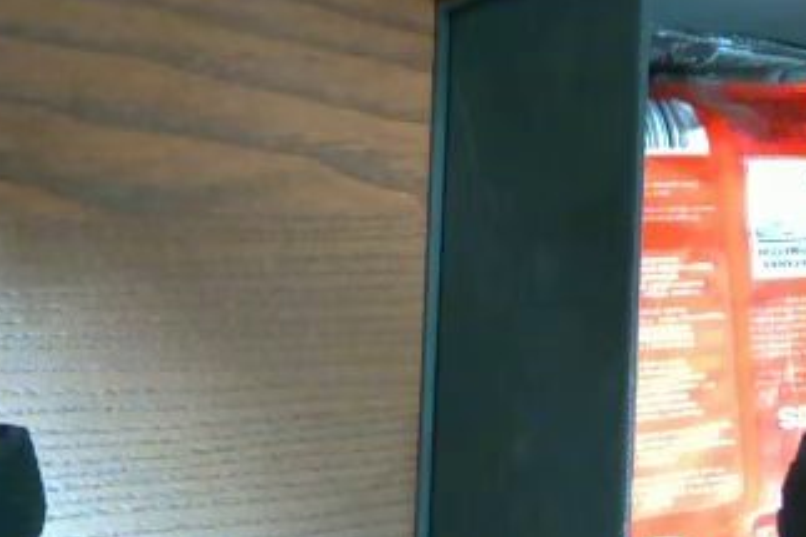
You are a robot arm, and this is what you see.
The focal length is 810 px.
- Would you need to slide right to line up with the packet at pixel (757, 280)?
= Yep.
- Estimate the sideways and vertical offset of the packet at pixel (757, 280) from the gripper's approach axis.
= Right: 0.091 metres; down: 0.042 metres.
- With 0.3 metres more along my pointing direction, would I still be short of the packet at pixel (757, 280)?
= Nope.
